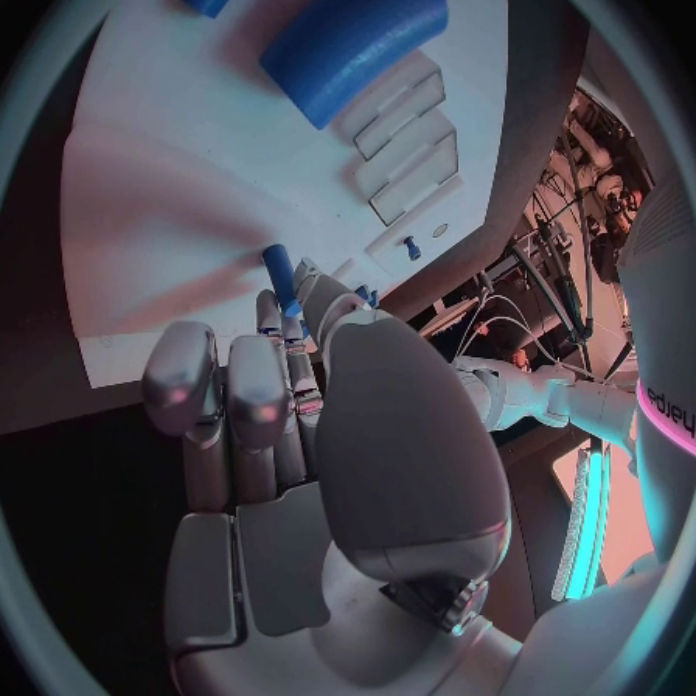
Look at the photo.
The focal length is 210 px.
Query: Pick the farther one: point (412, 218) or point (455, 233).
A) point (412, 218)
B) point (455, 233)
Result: B) point (455, 233)
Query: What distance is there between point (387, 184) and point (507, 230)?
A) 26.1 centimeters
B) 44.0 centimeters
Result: B) 44.0 centimeters
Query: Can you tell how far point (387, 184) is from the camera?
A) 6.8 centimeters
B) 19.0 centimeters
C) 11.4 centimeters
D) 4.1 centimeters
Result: C) 11.4 centimeters
